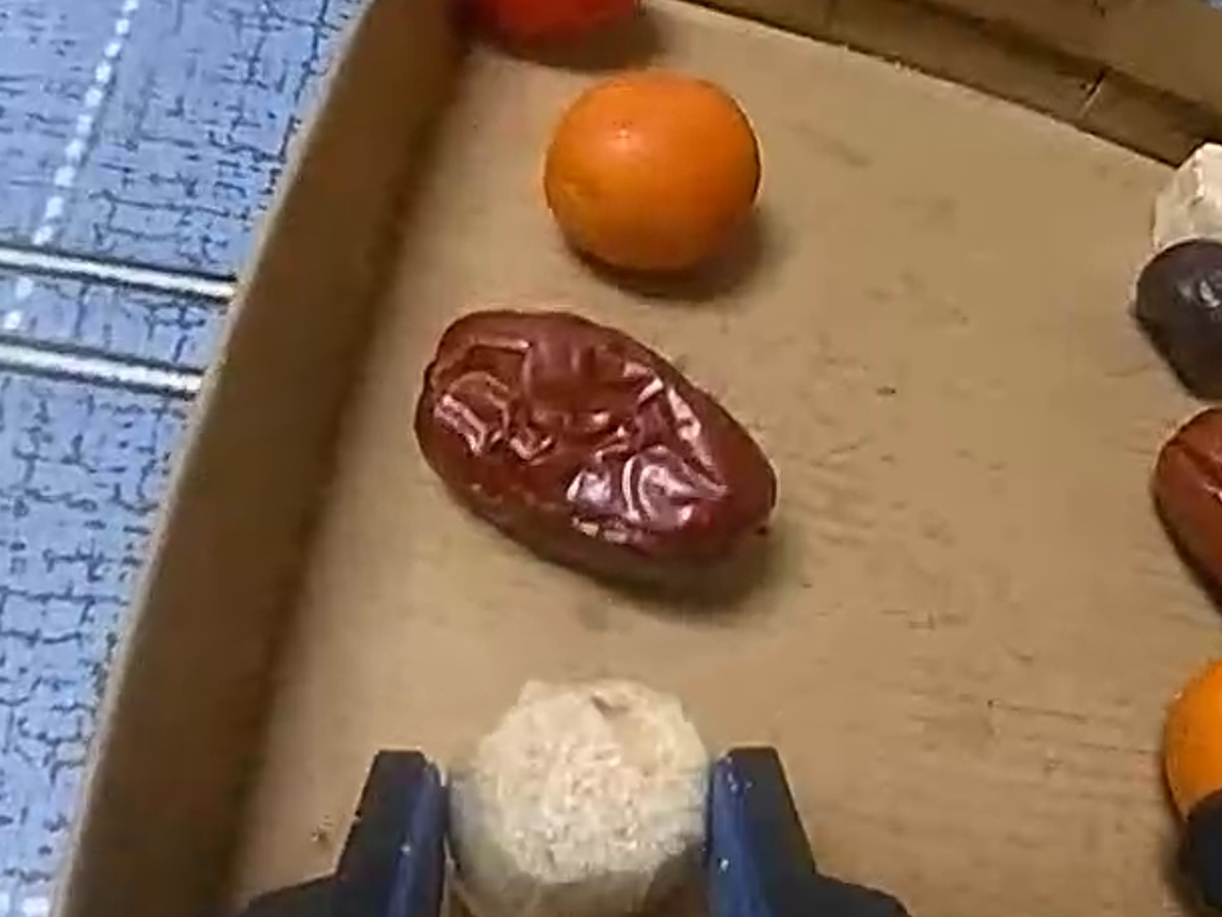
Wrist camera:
### Would pulling the dark fruit near <1204, 303> to the right bring it closer to the centre of the photo?
(1) no
(2) yes
1

### Held up as a printed transparency and seen from its reverse side, which side of the dark fruit near <1204, 303> would the dark wrinkled date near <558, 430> be on, left or right?
(1) left
(2) right
2

